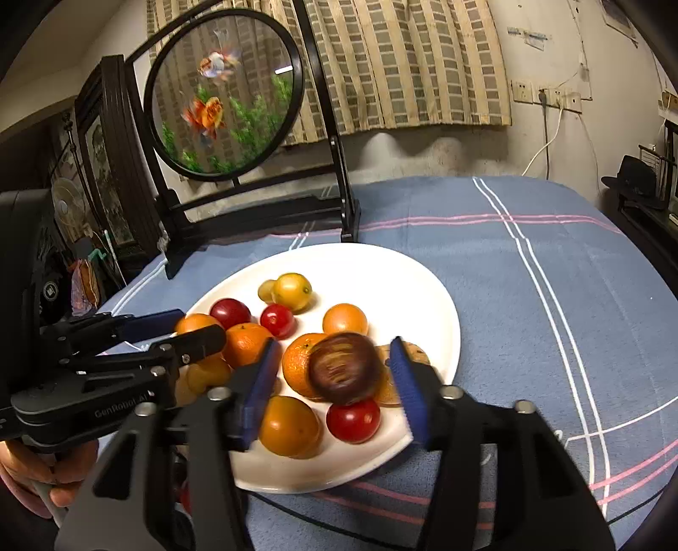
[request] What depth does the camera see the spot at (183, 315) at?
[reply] 7.4 in
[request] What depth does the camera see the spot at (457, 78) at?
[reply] 21.6 in
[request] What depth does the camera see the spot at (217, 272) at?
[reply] 14.2 in
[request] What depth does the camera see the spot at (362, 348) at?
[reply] 5.1 in
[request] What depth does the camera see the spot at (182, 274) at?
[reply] 15.7 in
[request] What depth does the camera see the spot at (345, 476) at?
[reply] 3.9 in
